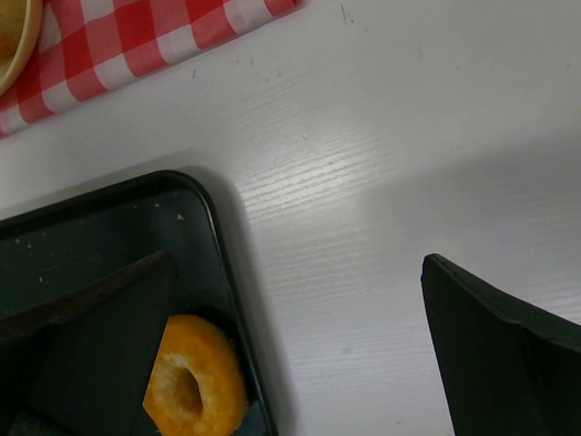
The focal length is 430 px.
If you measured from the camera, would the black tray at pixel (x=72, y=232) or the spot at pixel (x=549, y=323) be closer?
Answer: the spot at pixel (x=549, y=323)
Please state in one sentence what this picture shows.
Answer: The picture shows a robotic gripper above a white surface, with a ring-shaped, golden-orange item resembling a doughnut or bagel on a black tray and a red and white checked cloth nearby.
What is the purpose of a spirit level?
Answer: A spirit level is used to check whether a surface is exactly horizontal or vertical.
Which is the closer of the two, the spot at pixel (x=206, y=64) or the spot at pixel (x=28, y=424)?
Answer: the spot at pixel (x=28, y=424)
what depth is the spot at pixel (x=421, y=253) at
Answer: about 0.278 m
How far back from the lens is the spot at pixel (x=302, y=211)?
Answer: about 0.303 m
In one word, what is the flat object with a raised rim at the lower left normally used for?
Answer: Serving
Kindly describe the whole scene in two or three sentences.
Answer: A pale tabletop with faint grain and small marks fills most of the view, with a soft shadow on the right. A black tray holding a ring-shaped, golden-orange item is at the lower left, while a red and white checked cloth and part of a pale, round-edged container are at the upper left. Two dark gripper fingers extend into the view from the lower left and lower right.
